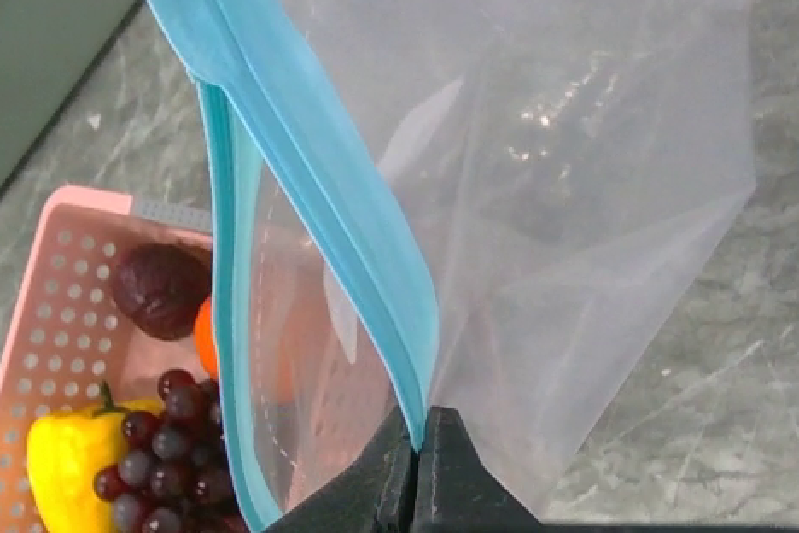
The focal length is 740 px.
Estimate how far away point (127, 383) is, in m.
0.48
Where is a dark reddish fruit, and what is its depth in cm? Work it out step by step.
Location: (163, 275)
Endpoints: (149, 335), (170, 245)
Size in the image = sqrt((170 - 149)^2 + (335 - 245)^2) = 92 px
Real size ≈ 5.4 cm
Distance = focal length * real size / size in the image = 740 * 5.4 / 92 = 43.4 cm
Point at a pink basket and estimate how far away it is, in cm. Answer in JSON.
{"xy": [77, 347], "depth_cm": 45.2}
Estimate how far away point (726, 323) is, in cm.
35.6
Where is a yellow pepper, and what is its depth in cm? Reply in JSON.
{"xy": [72, 443], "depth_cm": 40.4}
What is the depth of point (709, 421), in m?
0.35
